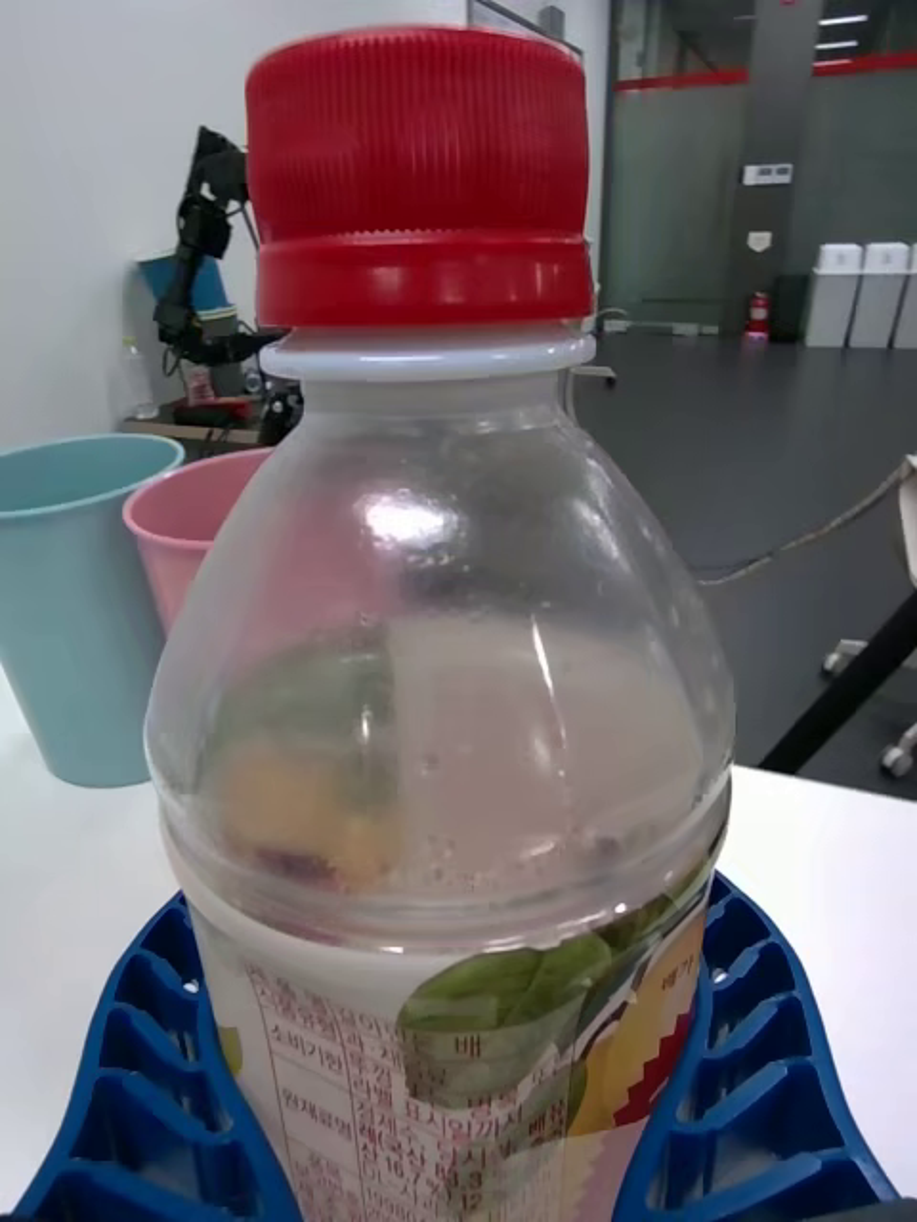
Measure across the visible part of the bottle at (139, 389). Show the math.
Actual span ~ 17.7 cm
Edges: (139, 350), (139, 419)
Span in pixels = 419 - 350 = 69 px
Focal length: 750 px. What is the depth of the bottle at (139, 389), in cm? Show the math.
Distance from the camera = focal length * actual span / span in pixels = 750 * 17.7 / 69 = 192.4 cm
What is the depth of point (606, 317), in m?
6.56
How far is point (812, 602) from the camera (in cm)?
238.7
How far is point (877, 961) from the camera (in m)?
0.40
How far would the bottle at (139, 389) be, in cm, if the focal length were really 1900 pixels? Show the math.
Distance from the camera = focal length * actual span / span in pixels = 1900 * 17.7 / 69 = 487.4 cm
